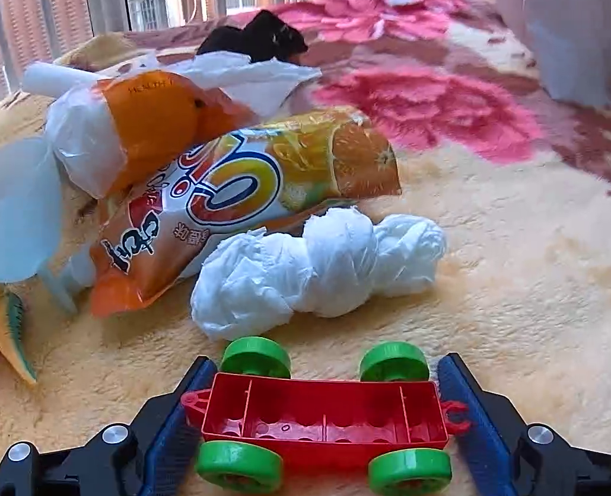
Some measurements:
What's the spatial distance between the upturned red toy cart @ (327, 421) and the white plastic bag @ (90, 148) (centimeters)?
Approximately 13.5 centimetres.
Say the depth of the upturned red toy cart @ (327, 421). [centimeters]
The depth is 8.5 centimetres.
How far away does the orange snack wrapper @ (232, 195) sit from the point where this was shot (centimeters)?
13.6 centimetres from the camera.
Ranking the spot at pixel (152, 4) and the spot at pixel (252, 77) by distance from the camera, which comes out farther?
The spot at pixel (152, 4), I'd say.
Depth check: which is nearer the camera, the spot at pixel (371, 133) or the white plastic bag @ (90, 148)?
The white plastic bag @ (90, 148) is the nearer one.
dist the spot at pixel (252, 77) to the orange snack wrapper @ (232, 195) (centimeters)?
Around 6.7 centimetres, point to point.
